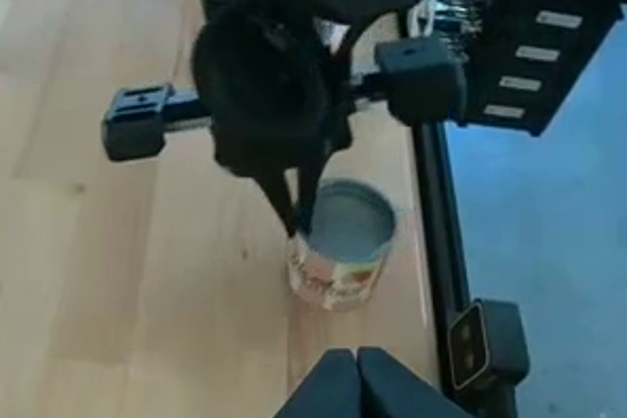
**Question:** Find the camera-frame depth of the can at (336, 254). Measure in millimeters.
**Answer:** approx. 417 mm

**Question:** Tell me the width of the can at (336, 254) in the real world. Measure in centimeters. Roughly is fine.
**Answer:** approx. 5 cm

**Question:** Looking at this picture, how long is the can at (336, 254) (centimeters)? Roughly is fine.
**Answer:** approx. 8 cm

